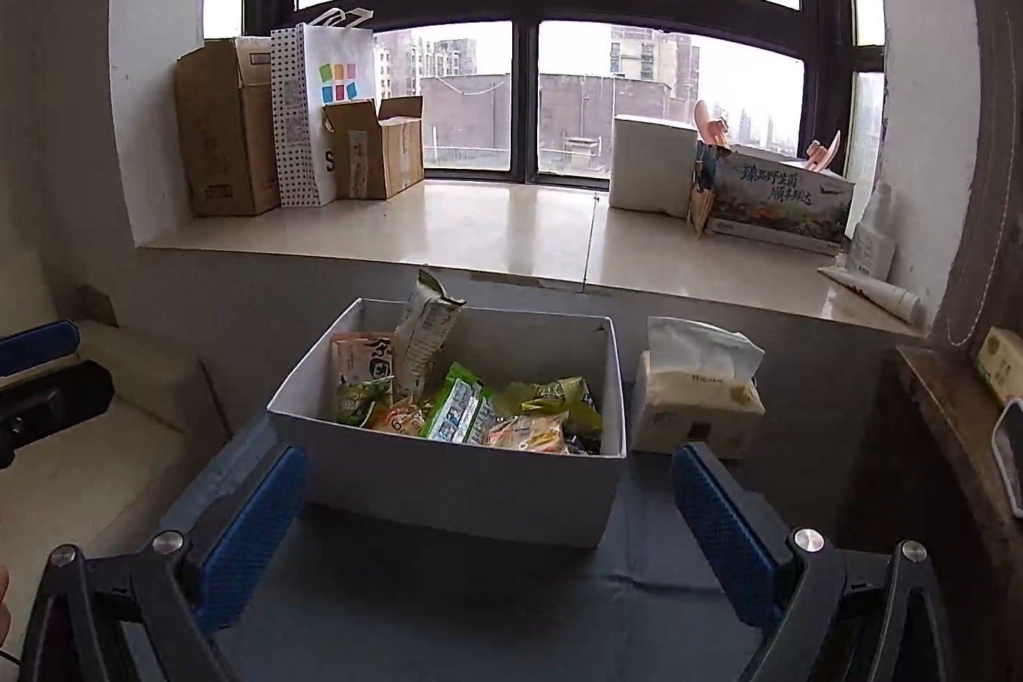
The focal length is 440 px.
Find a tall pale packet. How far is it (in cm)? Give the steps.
Location: (430, 328)
Opposite edges: (396, 327), (440, 348)
Apparent size = sqrt((440 - 396)^2 + (348 - 327)^2) = 49 px
True size: about 5.1 cm
Depth = focal length * true size / apparent size = 440 * 5.1 / 49 = 45.8 cm
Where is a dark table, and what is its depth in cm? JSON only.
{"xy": [479, 649], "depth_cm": 26.1}
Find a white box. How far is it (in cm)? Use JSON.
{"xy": [653, 161], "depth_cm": 74.6}
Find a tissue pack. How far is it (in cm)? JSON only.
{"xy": [699, 393], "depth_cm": 40.4}
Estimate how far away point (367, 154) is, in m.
0.833
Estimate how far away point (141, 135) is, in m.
0.662
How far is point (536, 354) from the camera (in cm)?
48.4
